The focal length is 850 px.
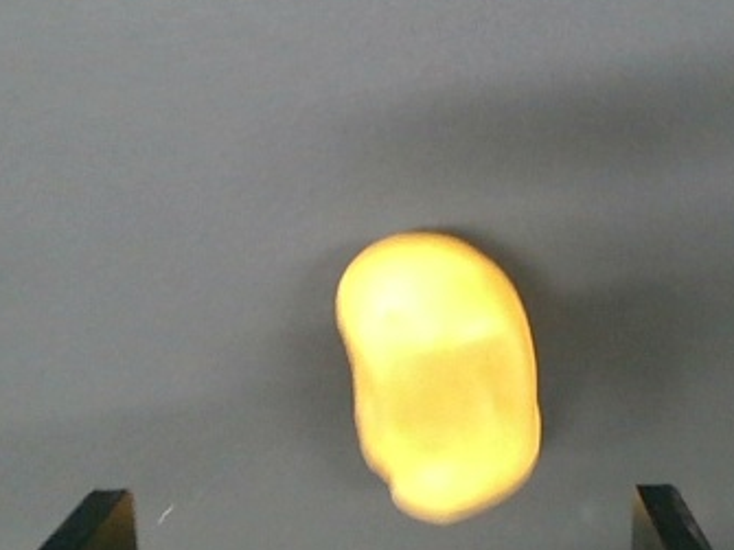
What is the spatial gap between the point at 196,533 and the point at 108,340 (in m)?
0.084

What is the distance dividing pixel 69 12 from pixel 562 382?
206 millimetres

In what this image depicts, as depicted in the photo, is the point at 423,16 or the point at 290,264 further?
the point at 290,264

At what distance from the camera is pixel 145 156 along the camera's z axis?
28.3 cm

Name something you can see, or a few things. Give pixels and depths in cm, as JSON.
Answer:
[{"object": "potato", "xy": [439, 375], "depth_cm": 26.2}]

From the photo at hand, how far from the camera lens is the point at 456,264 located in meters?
0.266

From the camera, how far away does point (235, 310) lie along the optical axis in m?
0.301

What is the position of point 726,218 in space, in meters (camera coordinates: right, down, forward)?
(0.122, -0.019, 0.279)

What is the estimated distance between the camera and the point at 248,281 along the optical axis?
0.297 meters

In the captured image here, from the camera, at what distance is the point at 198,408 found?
0.315 metres

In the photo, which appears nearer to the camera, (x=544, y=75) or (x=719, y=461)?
(x=544, y=75)

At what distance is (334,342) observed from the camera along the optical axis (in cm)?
30.3

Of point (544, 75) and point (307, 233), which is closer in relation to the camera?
point (544, 75)

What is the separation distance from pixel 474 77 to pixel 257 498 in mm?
175

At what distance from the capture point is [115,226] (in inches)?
11.49

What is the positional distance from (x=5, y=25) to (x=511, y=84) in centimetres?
16.0

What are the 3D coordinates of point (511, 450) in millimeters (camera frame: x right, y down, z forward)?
(46, 55, 270)

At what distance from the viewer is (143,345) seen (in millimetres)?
307
